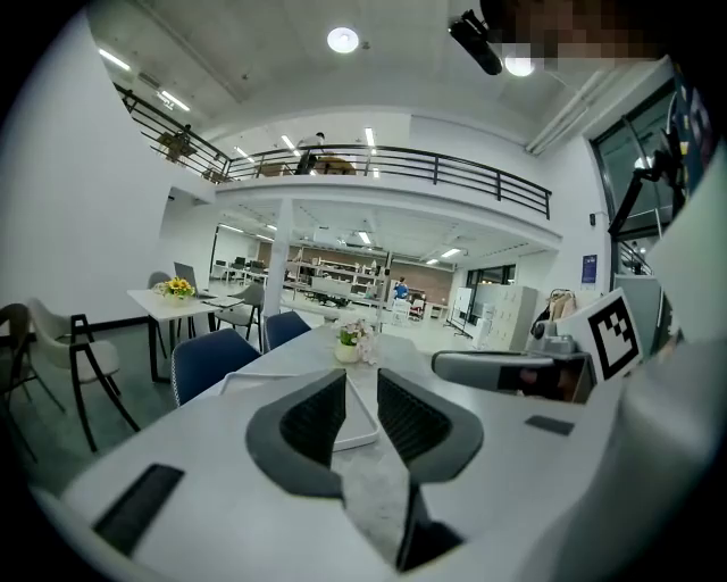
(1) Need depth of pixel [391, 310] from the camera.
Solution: 537.8 cm
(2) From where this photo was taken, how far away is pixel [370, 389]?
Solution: 48.9 cm
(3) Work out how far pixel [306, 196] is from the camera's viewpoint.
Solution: 268.6 cm
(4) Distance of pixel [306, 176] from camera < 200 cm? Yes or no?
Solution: no
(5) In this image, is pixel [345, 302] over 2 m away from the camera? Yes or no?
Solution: yes
